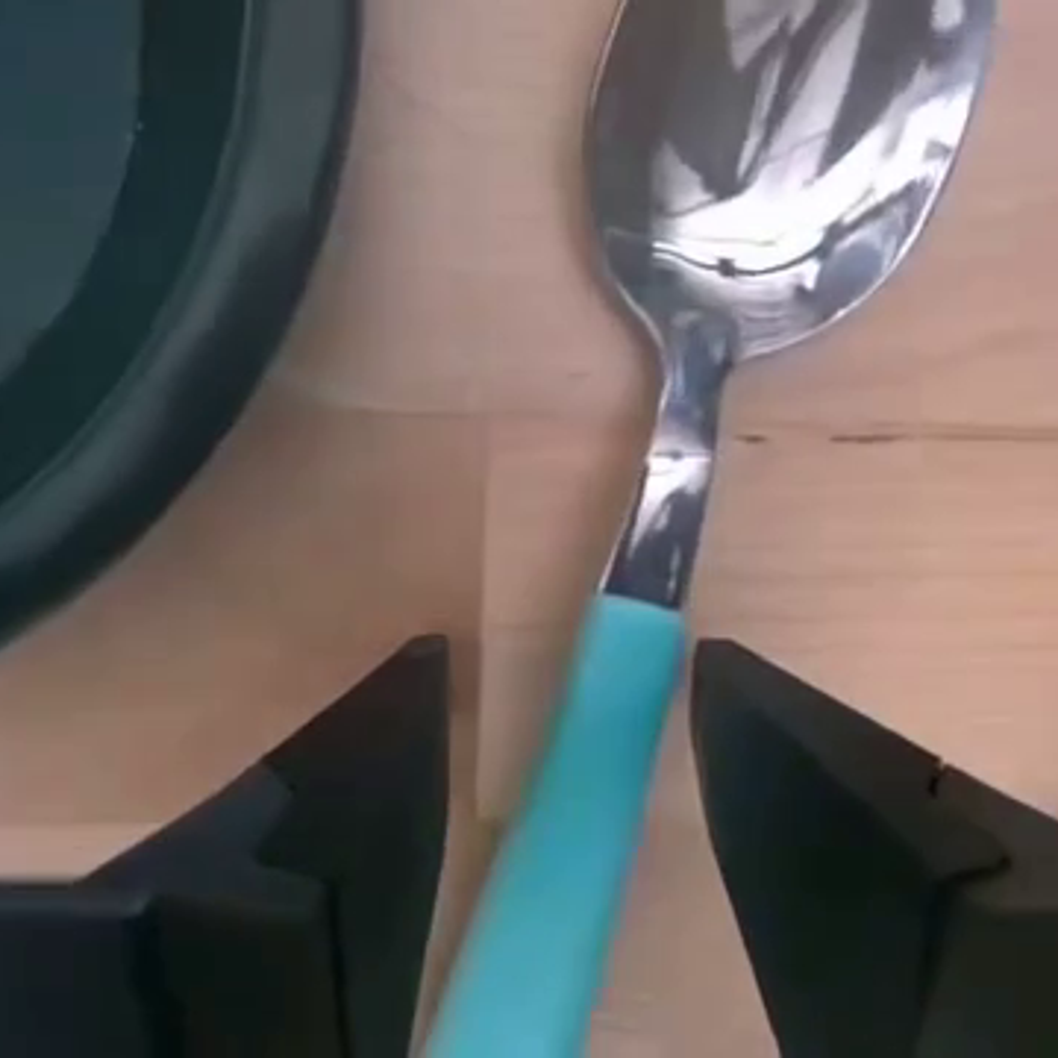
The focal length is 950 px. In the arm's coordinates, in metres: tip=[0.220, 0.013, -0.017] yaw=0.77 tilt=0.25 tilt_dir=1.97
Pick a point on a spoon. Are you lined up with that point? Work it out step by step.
Spoon: at (780, 107)
Spot straight below the gripper: (585, 687)
Gap right in the image ≈ 0.018 m
Gap up in the image ≈ 0.063 m
Image right, in the arm's axes = (cos(yaw), sin(yaw)) = (cos(0.77), sin(0.77)) = (0.718, 0.696)
Image up, in the arm's axes = (-sin(yaw), cos(yaw)) = (-0.696, 0.718)
Move = gap right * image right + gap up * image up = 0.018 * (0.718, 0.696) + 0.063 * (-0.696, 0.718) = (-0.031, 0.058) m
New position = tip + move = (0.220, 0.013) + (-0.031, 0.058) = (0.189, 0.071) m
Distance to move = sqrt((-0.031)^2 + 0.058^2) = 0.066 m
Lined up (within 0.02 m)? 0.066 >= 0.02, so no
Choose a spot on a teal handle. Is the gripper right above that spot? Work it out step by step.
Teal handle: at (533, 956)
Spot straight below the gripper: (585, 687)
Gap right in the image ≈ -0.007 m
Gap up in the image ≈ -0.026 m
Image right, in the arm's axes = (cos(yaw), sin(yaw)) = (cos(0.77), sin(0.77)) = (0.718, 0.696)
Image up, in the arm's axes = (-sin(yaw), cos(yaw)) = (-0.696, 0.718)
Move = gap right * image right + gap up * image up = -0.007 * (0.718, 0.696) + (-0.026) * (-0.696, 0.718) = (0.013, -0.024) m
New position = tip + move = (0.220, 0.013) + (0.013, -0.024) = (0.233, -0.011) m
Distance to move = sqrt(0.013^2 + (-0.024)^2) = 0.027 m
Lined up (within 0.02 m)? 0.027 >= 0.02, so no
